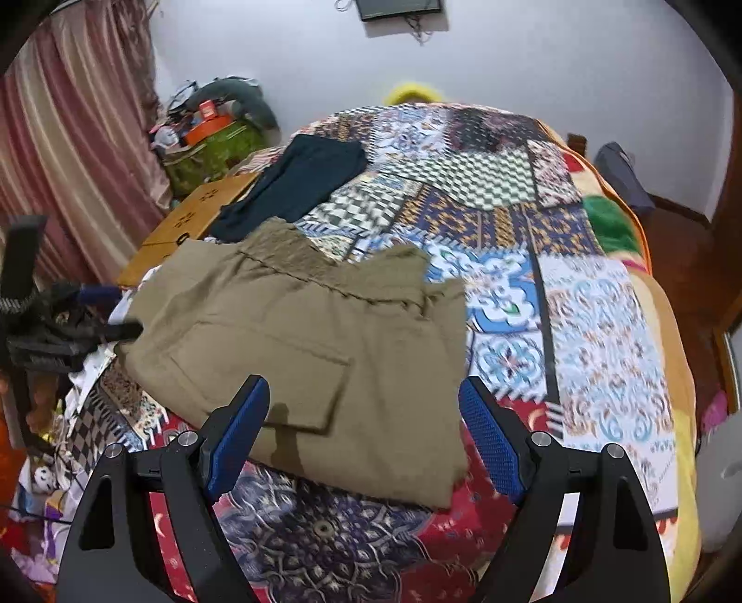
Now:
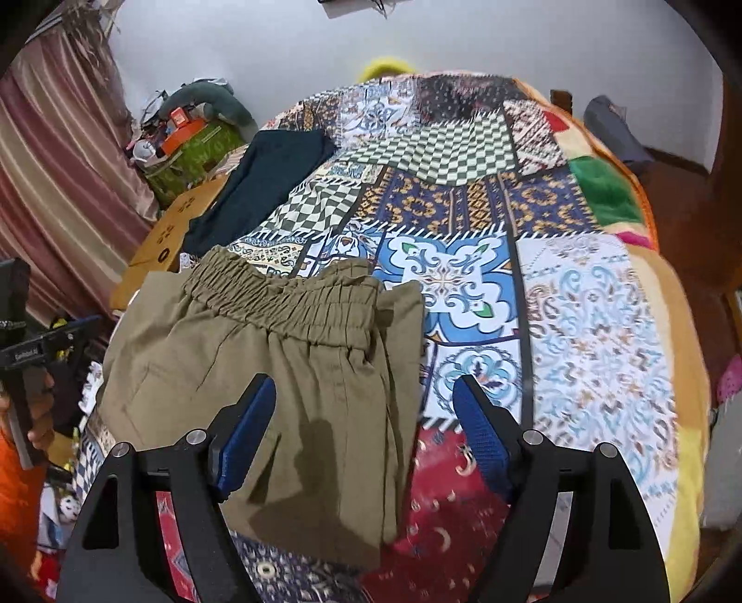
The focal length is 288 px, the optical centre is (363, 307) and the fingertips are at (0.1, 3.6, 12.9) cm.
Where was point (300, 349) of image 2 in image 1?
[361, 305]
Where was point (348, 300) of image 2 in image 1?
[405, 269]
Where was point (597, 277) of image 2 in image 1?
[602, 287]
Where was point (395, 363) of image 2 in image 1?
[447, 333]
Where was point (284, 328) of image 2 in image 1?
[345, 288]
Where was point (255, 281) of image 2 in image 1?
[312, 251]
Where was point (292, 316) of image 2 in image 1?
[352, 280]
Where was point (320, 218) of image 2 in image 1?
[367, 219]
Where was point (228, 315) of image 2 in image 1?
[288, 274]
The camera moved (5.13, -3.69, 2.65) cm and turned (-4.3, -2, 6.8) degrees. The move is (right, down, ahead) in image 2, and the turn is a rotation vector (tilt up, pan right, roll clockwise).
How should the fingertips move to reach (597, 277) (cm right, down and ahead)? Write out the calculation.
In image 1: (602, 287)
Lens distortion: too large to triangulate
Estimated depth: about 16.1 cm
Right of the camera: about 17.5 cm
Down from the camera: about -2.2 cm
From the fingertips = (right, down, depth) - fingertips = (17.5, -2.2, 16.1) - (0.1, 3.6, 12.9) = (17.4, -5.8, 3.2) cm
Would the fingertips close on that exact spot? no
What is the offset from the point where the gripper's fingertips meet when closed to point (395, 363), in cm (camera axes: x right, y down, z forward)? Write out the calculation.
In image 1: (447, 333)
Lens distortion: small
Without the rotation = (447, 333) rotated by (4.3, 2, -6.8) degrees = (459, 301)
Shift in x = 459 - 395 = 64 px
Pixels from centre = 459 - 363 = 96 px
Depth = (focal length * move right - pixels from centre * move ahead) / shift = (288 * 5.13 - 96 * 2.65) / 64 = (1477.44 - 254.4) / 64 = 1223.04 / 64 = 19.1 cm
Right of the camera = (x - centre x) * depth / focal length = (395 - 363) * 19.1 / 288 = 2.1 cm
Down from the camera = (y - centre y) * depth / focal length = (363 - 307) * 19.1 / 288 = 3.7 cm
From the fingertips = (right, down, depth) - fingertips = (2.1, 3.7, 19.1) - (0.1, 3.6, 12.9) = (2.0, 0.1, 6.2) cm
Would the fingertips close on that exact spot? no
